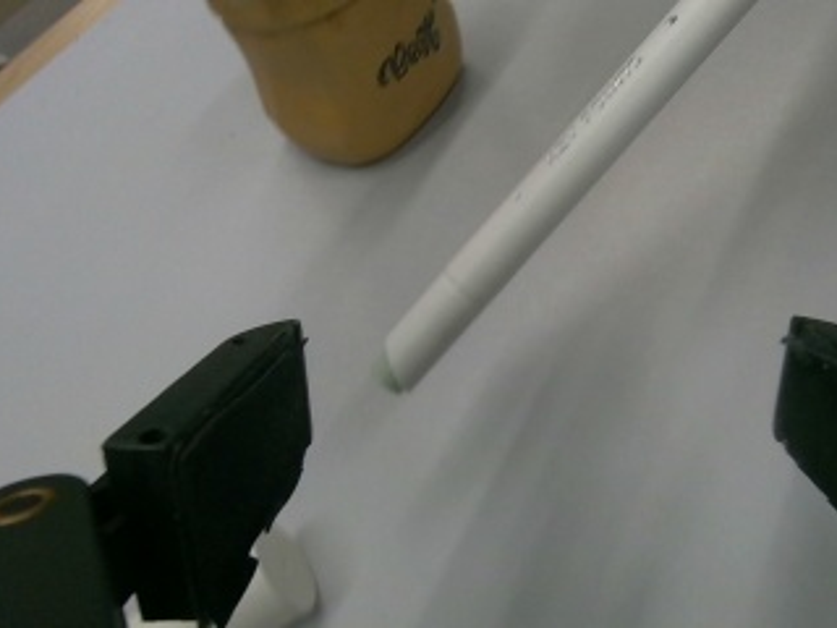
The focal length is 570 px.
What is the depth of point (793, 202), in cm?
17.4
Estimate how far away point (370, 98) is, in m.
0.198
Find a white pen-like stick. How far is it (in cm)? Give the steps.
Pixel: (532, 205)
Opposite edges: (538, 163), (579, 199)
Size in the image = √((579 - 538)² + (199 - 163)²) = 55 px
Physical size ≈ 1.1 cm
Depth = focal length × physical size / size in the image = 570 × 1.1 / 55 = 11.4 cm
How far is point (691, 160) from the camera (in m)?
0.191
